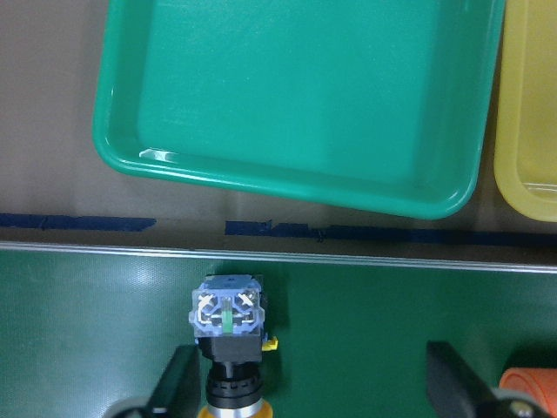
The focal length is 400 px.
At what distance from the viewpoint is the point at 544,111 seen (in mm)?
279

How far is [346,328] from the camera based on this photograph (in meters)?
0.222

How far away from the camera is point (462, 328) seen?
0.222 metres

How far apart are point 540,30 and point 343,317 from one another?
23.9 centimetres

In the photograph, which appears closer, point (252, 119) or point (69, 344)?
point (69, 344)

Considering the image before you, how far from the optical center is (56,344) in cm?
22.2

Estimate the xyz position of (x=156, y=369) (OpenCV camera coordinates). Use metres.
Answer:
(-0.068, 0.089, 0.223)

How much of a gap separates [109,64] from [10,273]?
0.140m

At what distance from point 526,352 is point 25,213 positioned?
33.5cm

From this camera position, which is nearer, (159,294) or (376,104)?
(159,294)

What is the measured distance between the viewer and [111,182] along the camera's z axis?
0.289m

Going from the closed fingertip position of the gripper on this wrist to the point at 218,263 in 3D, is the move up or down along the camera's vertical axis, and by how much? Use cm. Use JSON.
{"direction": "up", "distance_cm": 2.8}

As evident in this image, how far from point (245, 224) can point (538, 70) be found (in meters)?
0.230

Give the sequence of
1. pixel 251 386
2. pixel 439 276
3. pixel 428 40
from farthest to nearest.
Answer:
pixel 428 40, pixel 439 276, pixel 251 386

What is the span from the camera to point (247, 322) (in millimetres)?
191

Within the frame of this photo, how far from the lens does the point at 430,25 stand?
0.276 metres

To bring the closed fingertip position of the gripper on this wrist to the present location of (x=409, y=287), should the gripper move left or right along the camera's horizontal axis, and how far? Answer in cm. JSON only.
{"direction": "right", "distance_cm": 5.9}

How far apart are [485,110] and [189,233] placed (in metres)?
0.212

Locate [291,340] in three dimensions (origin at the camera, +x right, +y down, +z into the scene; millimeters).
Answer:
(6, 72, 222)

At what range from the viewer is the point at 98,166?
28.9 centimetres

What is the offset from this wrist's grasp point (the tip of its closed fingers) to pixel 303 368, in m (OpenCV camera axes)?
(0.001, 0.030, 0.063)

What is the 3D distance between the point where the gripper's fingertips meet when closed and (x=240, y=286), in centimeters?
5.4

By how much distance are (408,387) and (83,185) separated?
250 millimetres

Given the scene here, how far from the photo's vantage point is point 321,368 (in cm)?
22.3

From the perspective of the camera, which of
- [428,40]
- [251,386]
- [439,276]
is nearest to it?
[251,386]

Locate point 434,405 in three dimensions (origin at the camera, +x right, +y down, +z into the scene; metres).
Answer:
(0.053, 0.068, 0.140)
